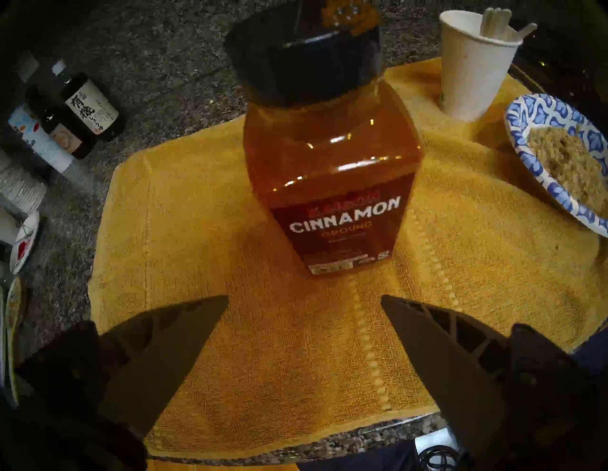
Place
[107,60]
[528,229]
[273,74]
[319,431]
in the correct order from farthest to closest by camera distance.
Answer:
[107,60] > [528,229] > [319,431] > [273,74]

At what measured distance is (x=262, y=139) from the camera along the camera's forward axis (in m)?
0.10

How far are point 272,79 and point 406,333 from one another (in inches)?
4.13

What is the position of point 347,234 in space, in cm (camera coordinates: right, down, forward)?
(2.4, -0.1, 12.5)

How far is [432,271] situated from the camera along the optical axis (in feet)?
0.58

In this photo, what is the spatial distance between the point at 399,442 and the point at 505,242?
180 mm

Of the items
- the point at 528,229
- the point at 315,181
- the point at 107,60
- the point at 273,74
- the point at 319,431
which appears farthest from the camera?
the point at 107,60

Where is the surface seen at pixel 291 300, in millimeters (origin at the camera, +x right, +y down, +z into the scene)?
(-10, 54, 192)

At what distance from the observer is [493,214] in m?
0.19

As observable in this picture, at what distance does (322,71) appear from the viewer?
61mm

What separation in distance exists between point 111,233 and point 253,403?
28.3 cm

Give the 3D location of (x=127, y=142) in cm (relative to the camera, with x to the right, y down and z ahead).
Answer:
(-34.4, -18.3, 39.7)

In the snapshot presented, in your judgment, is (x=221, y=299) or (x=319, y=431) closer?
(x=221, y=299)

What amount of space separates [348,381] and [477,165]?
0.741 ft

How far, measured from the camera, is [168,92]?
17.74 inches

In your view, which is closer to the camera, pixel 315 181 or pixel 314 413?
pixel 315 181

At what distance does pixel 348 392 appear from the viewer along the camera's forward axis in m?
0.15

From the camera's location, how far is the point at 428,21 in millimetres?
390

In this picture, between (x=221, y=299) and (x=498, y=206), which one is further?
(x=498, y=206)

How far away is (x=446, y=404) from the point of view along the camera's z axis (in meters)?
0.06

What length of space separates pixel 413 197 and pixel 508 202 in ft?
0.28

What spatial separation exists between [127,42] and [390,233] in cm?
57.5

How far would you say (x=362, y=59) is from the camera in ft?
0.20
